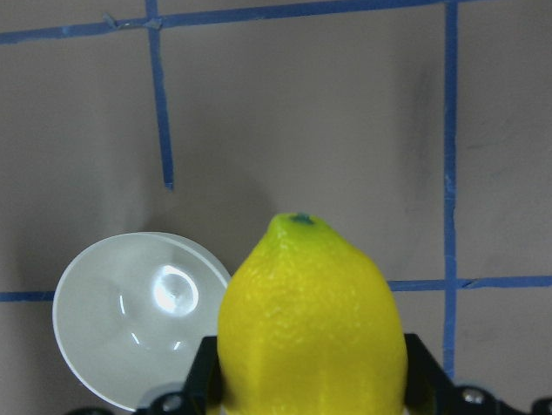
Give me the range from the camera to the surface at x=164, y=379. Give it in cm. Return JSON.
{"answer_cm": 35.6}
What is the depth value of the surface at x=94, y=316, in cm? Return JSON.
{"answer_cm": 35.4}
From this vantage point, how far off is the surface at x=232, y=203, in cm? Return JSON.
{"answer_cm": 36.3}
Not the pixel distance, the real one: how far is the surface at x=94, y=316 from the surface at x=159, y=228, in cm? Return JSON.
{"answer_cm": 9.3}
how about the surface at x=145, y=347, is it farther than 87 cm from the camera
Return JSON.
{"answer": false}
